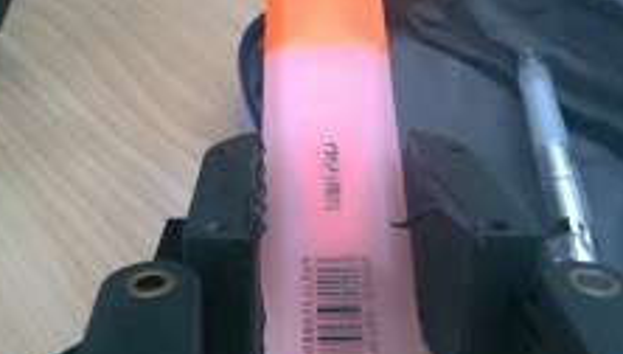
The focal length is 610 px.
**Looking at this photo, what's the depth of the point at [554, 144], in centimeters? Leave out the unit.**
21.1

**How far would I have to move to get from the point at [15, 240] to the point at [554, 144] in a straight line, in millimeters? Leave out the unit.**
195

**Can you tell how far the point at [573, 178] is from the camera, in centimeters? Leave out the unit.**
20.3

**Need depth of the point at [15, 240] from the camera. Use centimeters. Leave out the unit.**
22.2

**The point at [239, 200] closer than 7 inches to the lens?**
yes

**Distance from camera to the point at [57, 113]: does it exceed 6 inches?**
yes

